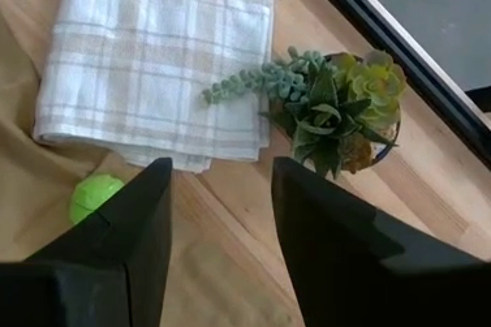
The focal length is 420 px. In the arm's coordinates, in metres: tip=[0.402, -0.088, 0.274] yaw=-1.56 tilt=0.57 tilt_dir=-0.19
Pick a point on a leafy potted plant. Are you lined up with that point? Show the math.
Leafy potted plant: pixel (335, 102)
Spot straight below the gripper: (159, 182)
Offset right in the image: about 0.131 m
Offset up in the image: about 0.061 m
Image right, in the arm's axes = (cos(yaw), sin(yaw)) = (cos(-1.56), sin(-1.56)) = (0.011, -1.000)
Image up, in the arm's axes = (-sin(yaw), cos(yaw)) = (1.000, 0.011)
Move = offset right * image right + offset up * image up = 0.131 * (0.011, -1.000) + 0.061 * (1.000, 0.011) = (0.062, -0.130) m
Target = tip + move = (0.402, -0.088) + (0.062, -0.130) = (0.464, -0.218) m
Distance to move = sqrt(0.062^2 + (-0.130)^2) = 0.144 m
Lined up (within 0.02 m)? 0.144 >= 0.02, so no
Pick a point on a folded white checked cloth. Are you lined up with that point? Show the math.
Folded white checked cloth: pixel (168, 22)
Spot straight below the gripper: (159, 182)
Offset right in the image: about 0.005 m
Offset up in the image: about 0.145 m
Image right, in the arm's axes = (cos(yaw), sin(yaw)) = (cos(-1.56), sin(-1.56)) = (0.011, -1.000)
Image up, in the arm's axes = (-sin(yaw), cos(yaw)) = (1.000, 0.011)
Move = offset right * image right + offset up * image up = 0.005 * (0.011, -1.000) + 0.145 * (1.000, 0.011) = (0.145, -0.003) m
Target = tip + move = (0.402, -0.088) + (0.145, -0.003) = (0.547, -0.091) m
Distance to move = sqrt(0.145^2 + (-0.003)^2) = 0.145 m
Lined up (within 0.02 m)? 0.145 >= 0.02, so no
